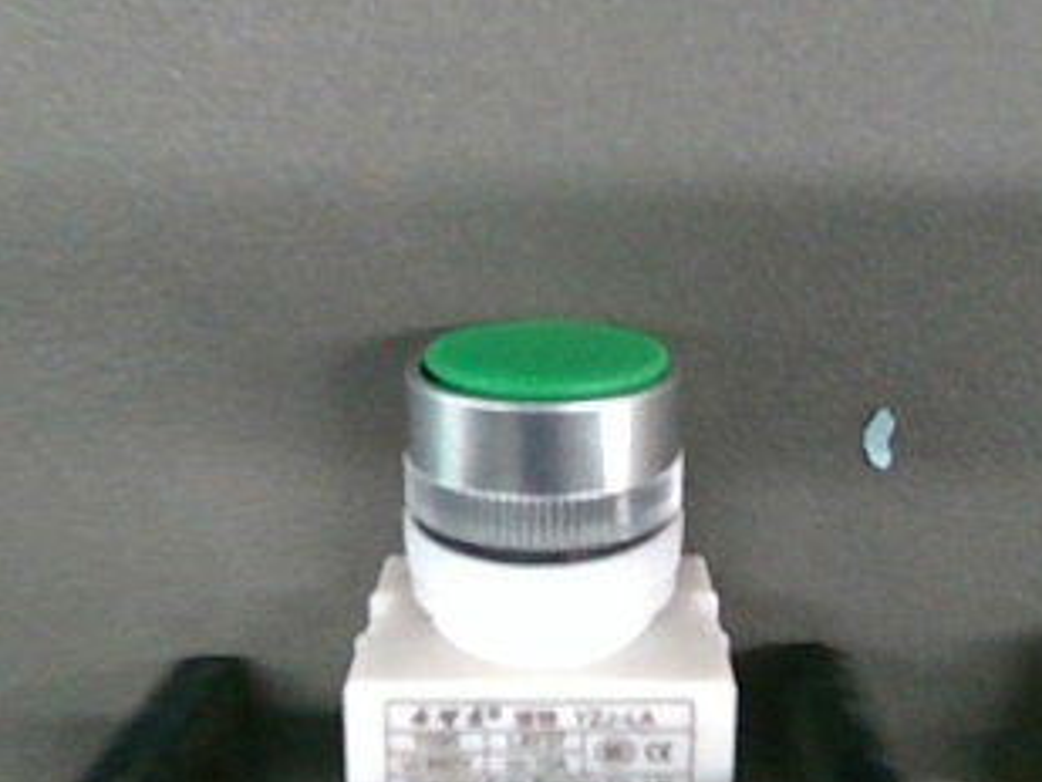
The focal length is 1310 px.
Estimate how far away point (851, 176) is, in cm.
13.9
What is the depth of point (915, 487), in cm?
14.7
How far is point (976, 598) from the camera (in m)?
0.150
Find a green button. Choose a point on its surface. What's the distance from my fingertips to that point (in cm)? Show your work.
Where the fingertips would meet: at (518, 767), depth ~ 16.4 cm
Green button: at (534, 362), depth ~ 12.7 cm
Ahead = object depth - fingertip depth = 12.7 - 16.4 = -3.7 cm
Right of the fingertips ~ 0.4 cm
Down from the fingertips ~ -5.4 cm
Total distance = sqrt(ahead**2 + right**2 + down**2) = sqrt((-3.7)**2 + 0.4**2 + (-5.4)**2) = 6.6 cm
